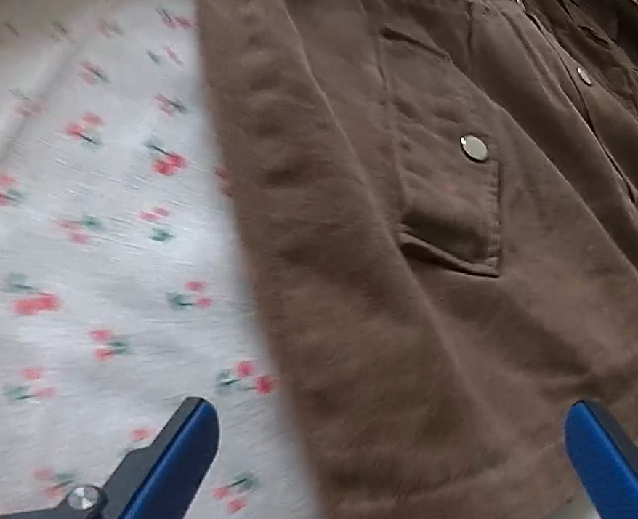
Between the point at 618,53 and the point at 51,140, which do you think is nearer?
the point at 51,140

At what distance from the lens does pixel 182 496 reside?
0.08 metres

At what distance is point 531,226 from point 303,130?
0.401ft

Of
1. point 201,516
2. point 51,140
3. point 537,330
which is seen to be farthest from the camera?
point 537,330

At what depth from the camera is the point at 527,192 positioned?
0.694ft

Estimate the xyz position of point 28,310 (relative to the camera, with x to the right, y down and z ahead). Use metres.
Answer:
(-0.092, 0.014, 0.119)

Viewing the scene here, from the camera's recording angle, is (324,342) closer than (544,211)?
Yes

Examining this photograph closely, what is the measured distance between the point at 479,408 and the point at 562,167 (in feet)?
0.55

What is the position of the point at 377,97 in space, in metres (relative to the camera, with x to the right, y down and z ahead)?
(0.025, -0.074, 0.195)

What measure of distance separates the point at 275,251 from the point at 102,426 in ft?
0.25

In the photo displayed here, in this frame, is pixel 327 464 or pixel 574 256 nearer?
pixel 327 464

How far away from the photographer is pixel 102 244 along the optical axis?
0.451 ft

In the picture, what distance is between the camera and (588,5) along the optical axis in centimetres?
41.4

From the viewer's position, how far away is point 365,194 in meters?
0.15

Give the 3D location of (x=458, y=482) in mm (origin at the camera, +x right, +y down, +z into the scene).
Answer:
(42, 71, 124)

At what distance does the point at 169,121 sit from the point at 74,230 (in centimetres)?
5.8

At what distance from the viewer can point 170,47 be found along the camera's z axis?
0.18 m

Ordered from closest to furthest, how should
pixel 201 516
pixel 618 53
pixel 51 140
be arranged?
pixel 201 516
pixel 51 140
pixel 618 53

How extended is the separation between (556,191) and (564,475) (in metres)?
0.15

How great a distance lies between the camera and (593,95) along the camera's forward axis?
282 mm

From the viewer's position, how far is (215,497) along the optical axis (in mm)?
117

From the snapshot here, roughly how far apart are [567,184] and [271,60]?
0.18 meters

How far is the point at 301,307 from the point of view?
0.14 meters
